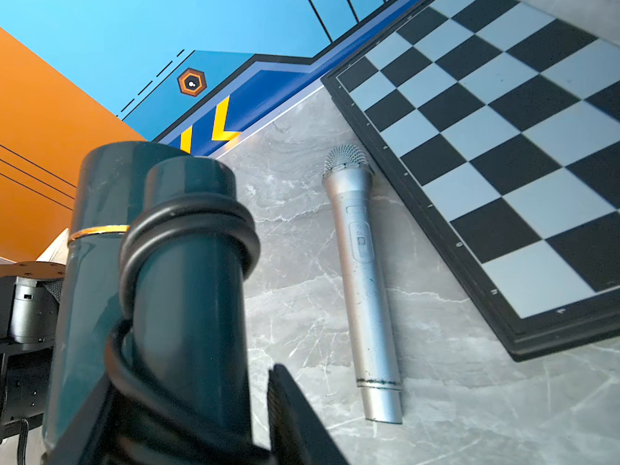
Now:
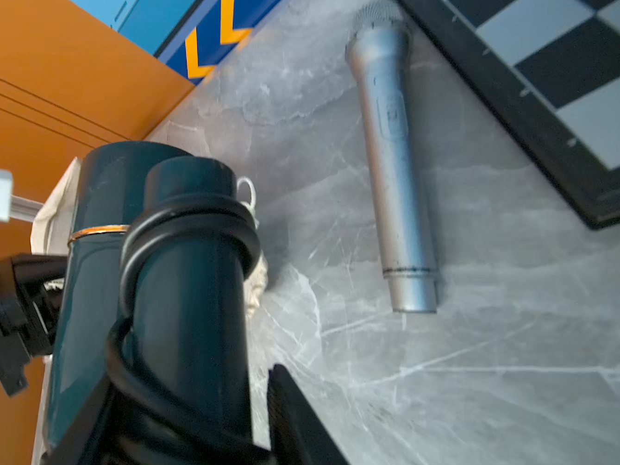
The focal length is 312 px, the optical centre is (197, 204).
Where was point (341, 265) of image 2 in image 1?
[319, 366]
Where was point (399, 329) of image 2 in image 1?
[371, 437]
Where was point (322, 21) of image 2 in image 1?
[302, 142]
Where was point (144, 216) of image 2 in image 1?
moved
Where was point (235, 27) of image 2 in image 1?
[226, 129]
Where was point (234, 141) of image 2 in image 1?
hidden
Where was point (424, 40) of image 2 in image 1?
[383, 179]
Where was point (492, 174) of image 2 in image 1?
[440, 301]
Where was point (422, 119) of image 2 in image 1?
[383, 244]
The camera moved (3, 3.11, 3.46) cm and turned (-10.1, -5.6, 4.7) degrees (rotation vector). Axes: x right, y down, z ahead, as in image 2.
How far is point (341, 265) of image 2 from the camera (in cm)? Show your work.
Same point in image 1: (319, 366)
Lens distortion: small, but non-square pixels can throw off triangulation
Depth ~ 26.8 cm
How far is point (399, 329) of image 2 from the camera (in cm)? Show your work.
Same point in image 1: (371, 437)
Lens distortion: small, but non-square pixels can throw off triangulation
Depth ~ 22.4 cm
